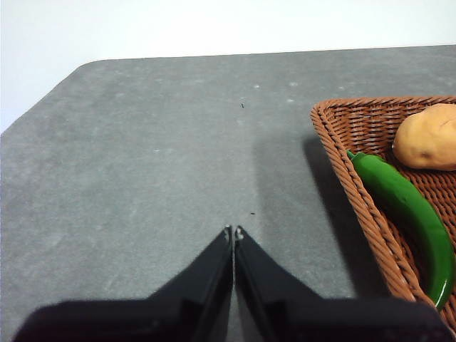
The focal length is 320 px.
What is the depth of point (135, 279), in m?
0.253
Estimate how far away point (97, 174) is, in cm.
36.9
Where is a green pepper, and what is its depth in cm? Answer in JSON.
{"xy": [410, 209], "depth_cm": 25.2}
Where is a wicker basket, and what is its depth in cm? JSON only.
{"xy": [340, 157], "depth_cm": 26.7}
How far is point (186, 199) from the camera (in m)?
0.328
